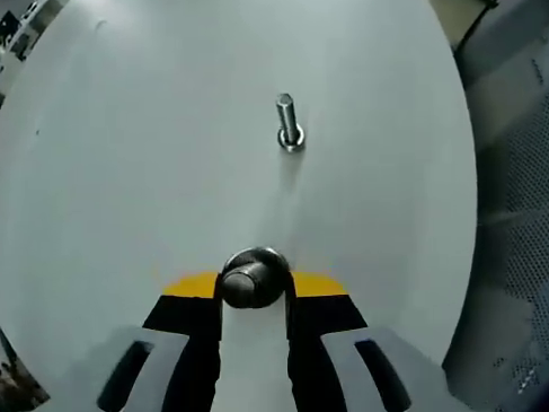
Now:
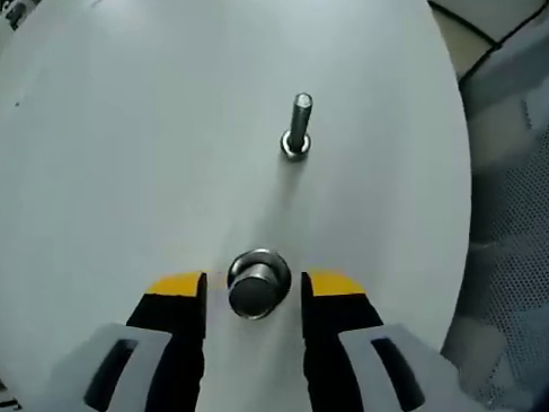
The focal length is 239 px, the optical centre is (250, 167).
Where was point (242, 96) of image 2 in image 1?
[241, 98]
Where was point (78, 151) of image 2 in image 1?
[99, 167]
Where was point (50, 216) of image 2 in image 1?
[79, 228]
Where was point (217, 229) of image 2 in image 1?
[227, 224]
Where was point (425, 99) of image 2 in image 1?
[422, 75]
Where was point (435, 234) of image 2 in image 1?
[444, 211]
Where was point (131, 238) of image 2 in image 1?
[153, 240]
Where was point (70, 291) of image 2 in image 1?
[102, 295]
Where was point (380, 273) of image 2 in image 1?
[388, 255]
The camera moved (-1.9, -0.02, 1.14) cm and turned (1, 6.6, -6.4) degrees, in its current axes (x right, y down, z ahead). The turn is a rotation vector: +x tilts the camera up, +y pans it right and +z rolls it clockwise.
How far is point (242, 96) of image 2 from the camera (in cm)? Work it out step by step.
Same point in image 1: (241, 98)
Lens distortion: small
With the camera's turn undone = (241, 98) rotated by (-1, -6.6, 6.4) degrees = (221, 100)
Parallax in x = 221 - 242 = -21 px
Pixels from centre = 221 - 250 = -29 px
Depth = (focal length * move right - pixels from centre * move ahead) / parallax = (239 * (-1.9) - (-29) * 1.14) / (-21) = (-454.1 - (-33.06)) / (-21) = -421.04 / (-21) = 20.0 cm
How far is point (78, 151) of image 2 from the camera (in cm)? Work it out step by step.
Same point in image 1: (99, 167)
Lens distortion: too large to triangulate
Estimated depth ≈ 19.7 cm
